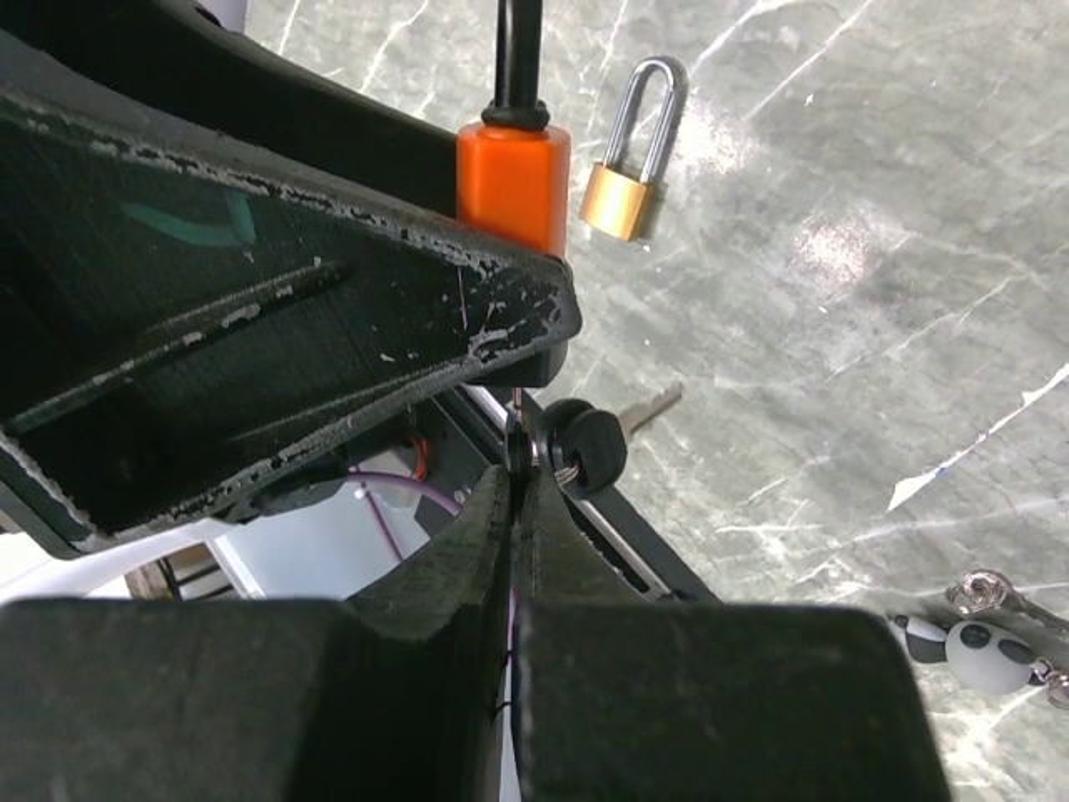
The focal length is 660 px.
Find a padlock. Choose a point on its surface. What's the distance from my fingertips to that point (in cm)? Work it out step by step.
Where the fingertips would meet: at (522, 479), depth ≈ 14.9 cm
Padlock: at (613, 201), depth ≈ 28.9 cm
Ahead = object depth - fingertip depth = 28.9 - 14.9 = 14.0 cm
Right of the fingertips ≈ 3.5 cm
Down from the fingertips ≈ -10.5 cm
Total distance = sqrt(ahead^2 + right^2 + down^2) = sqrt(14.0^2 + 3.5^2 + (-10.5)^2) = 17.8 cm
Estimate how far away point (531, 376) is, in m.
0.12
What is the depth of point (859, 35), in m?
0.22
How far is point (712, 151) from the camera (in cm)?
26.6
